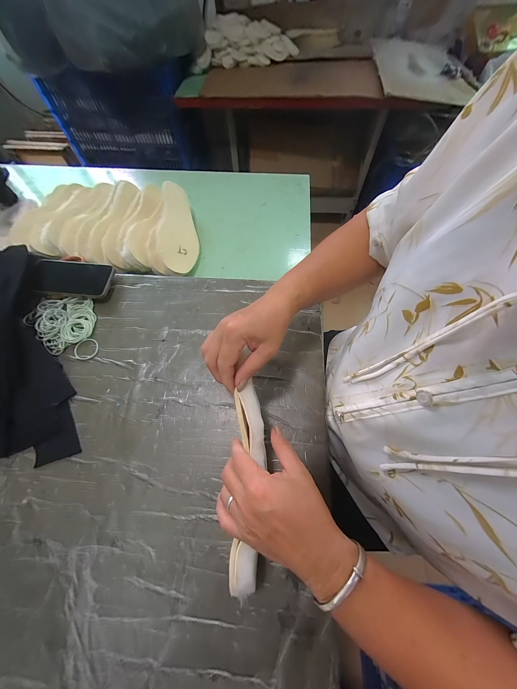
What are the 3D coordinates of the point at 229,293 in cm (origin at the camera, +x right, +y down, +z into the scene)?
(-5.6, -10.0, 45.6)

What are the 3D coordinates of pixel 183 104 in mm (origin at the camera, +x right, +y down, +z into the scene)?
(-358, -1145, 1106)

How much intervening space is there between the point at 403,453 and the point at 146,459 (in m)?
0.333

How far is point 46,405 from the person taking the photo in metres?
0.373

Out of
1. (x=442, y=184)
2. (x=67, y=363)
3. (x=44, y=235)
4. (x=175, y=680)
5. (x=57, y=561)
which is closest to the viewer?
(x=442, y=184)

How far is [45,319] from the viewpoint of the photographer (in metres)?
0.438

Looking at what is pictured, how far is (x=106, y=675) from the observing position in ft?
0.822

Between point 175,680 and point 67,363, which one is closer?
point 175,680

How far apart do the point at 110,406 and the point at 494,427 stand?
0.461 metres

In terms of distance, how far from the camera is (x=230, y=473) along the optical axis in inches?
9.86

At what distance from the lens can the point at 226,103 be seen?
1058 millimetres

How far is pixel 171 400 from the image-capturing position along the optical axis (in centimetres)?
37.7

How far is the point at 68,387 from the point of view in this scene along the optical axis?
38.9cm

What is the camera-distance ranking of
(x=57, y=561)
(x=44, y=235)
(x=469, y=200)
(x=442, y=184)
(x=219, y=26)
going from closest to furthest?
(x=469, y=200)
(x=442, y=184)
(x=57, y=561)
(x=44, y=235)
(x=219, y=26)

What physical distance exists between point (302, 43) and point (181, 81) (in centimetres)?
62.4

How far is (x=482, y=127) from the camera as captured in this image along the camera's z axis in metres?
0.194

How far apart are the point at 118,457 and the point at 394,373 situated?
15.23 inches

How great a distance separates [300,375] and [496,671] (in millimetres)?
303

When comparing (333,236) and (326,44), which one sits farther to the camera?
(326,44)

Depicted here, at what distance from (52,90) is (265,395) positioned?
191.3 cm

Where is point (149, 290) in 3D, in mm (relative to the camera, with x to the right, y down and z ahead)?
(-220, -109, 467)

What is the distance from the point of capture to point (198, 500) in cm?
31.7

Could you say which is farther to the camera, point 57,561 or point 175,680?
point 57,561
